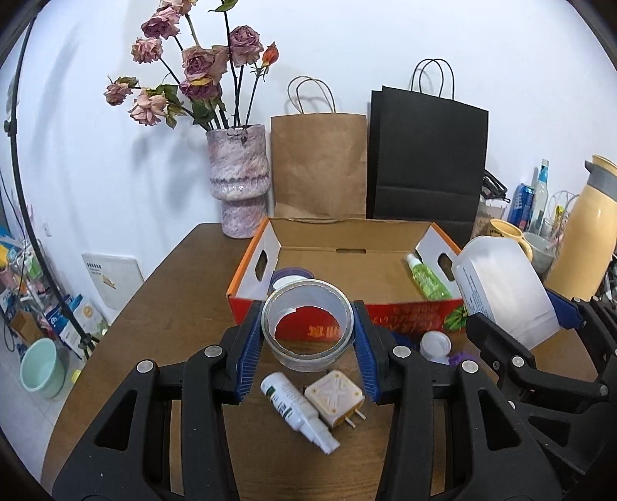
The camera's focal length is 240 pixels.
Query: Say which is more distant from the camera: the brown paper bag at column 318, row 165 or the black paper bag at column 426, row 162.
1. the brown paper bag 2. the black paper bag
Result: 1
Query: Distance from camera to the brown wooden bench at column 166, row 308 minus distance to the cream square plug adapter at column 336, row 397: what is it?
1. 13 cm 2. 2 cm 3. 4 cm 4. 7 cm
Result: 1
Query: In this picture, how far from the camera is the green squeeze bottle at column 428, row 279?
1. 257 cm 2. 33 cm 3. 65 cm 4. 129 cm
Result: 2
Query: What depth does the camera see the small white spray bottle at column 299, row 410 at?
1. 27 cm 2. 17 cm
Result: 2
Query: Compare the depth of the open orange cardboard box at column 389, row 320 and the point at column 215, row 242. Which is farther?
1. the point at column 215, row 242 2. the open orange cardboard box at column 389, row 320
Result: 1
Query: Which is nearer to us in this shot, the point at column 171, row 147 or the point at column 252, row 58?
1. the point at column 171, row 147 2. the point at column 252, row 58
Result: 2
